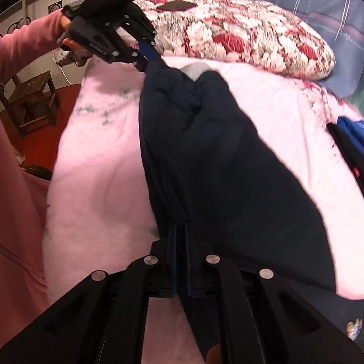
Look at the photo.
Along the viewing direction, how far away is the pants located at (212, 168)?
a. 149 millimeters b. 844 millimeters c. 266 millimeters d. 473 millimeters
a.
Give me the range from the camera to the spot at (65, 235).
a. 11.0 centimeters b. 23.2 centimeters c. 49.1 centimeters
a.
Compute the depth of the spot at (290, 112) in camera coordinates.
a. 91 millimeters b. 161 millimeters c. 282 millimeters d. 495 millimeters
c.
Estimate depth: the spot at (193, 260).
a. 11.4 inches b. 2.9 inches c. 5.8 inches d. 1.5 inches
b.
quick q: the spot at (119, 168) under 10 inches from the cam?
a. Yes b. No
a.
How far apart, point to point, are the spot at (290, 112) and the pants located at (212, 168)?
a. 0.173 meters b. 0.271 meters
b.
